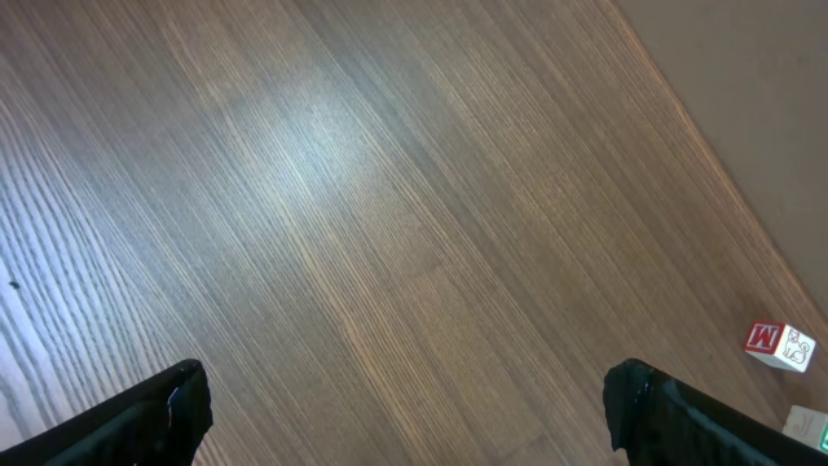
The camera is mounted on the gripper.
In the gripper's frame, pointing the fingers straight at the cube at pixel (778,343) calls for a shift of 30.6 centimeters to the right and 16.4 centimeters down.
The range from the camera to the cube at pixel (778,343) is 34.9 centimeters.
